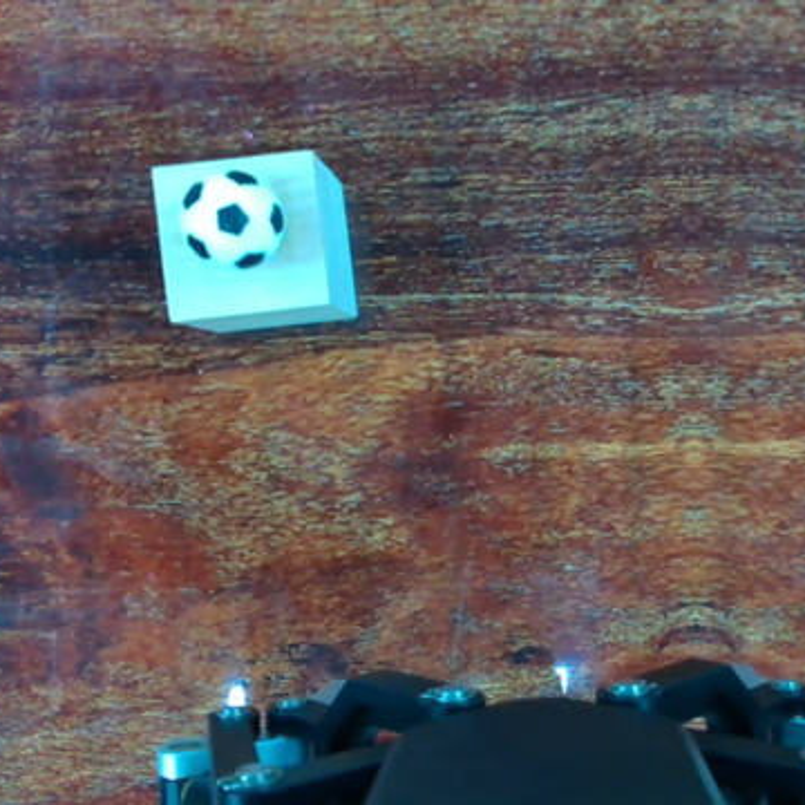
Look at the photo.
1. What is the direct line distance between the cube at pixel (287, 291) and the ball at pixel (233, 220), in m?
~0.040 m
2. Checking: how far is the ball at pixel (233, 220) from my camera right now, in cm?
~35.0 cm
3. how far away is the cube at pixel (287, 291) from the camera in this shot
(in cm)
~38.2 cm
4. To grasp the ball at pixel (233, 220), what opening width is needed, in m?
~0.033 m
